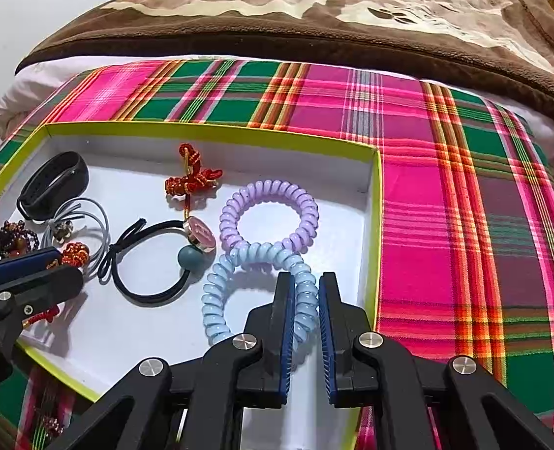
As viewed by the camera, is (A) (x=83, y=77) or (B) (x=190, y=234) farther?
(A) (x=83, y=77)

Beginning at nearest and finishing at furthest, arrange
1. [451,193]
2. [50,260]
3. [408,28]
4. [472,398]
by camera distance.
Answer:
[472,398], [50,260], [451,193], [408,28]

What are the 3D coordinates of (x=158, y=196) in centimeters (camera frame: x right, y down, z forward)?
(-7.5, -1.7, 18.1)

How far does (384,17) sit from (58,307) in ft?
2.682

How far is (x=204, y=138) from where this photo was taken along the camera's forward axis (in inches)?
6.94

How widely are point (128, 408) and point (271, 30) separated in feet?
1.505

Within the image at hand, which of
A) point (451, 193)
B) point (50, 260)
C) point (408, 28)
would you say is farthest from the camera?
point (408, 28)

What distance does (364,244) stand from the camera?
14.8 cm

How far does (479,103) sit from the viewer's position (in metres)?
0.225

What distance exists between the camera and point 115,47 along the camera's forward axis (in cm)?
44.2

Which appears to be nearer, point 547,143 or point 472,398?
point 472,398

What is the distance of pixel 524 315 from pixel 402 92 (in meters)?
0.210

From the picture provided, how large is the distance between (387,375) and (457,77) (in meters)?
0.409

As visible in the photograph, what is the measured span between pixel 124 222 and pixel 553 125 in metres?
0.543

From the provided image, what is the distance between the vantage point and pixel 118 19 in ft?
1.775

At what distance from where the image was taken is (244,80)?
261mm

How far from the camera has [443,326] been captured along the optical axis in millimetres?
125

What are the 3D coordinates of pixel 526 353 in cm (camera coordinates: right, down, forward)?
(12.7, 7.1, 10.7)

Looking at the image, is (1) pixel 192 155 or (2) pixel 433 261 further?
(1) pixel 192 155

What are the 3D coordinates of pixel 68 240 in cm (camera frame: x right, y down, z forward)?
(-13.7, 1.2, 16.5)

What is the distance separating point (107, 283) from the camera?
14.8 centimetres

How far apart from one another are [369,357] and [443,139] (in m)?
0.189

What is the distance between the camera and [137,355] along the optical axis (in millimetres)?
125
